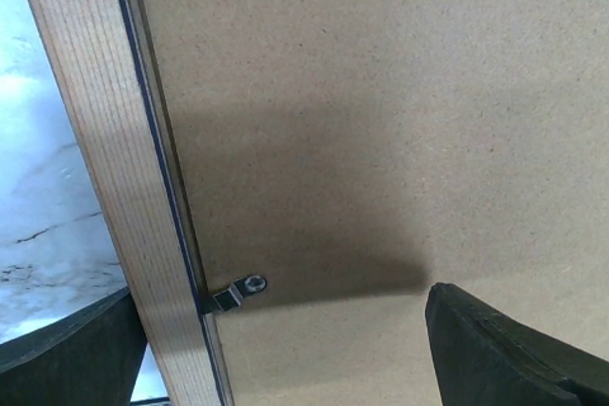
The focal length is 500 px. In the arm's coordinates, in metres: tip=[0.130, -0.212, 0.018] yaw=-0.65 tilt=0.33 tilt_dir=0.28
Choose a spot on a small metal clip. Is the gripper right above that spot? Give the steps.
Small metal clip: pixel (230, 297)
Going straight down, the gripper lands at: (289, 292)
Offset right in the picture: about -0.018 m
Offset up in the picture: about 0.002 m
Picture right, in the arm's axes = (cos(yaw), sin(yaw)) = (cos(-0.65), sin(-0.65)) = (0.796, -0.605)
Picture up, in the arm's axes = (-sin(yaw), cos(yaw)) = (0.605, 0.796)
Move = offset right * picture right + offset up * picture up = -0.018 * (0.796, -0.605) + 0.002 * (0.605, 0.796) = (-0.013, 0.012) m
Goal = tip + move = (0.130, -0.212) + (-0.013, 0.012) = (0.117, -0.200) m
Distance to move = sqrt((-0.013)^2 + 0.012^2) = 0.018 m
Lined up (within 0.02 m)? 0.018 < 0.02, so yes
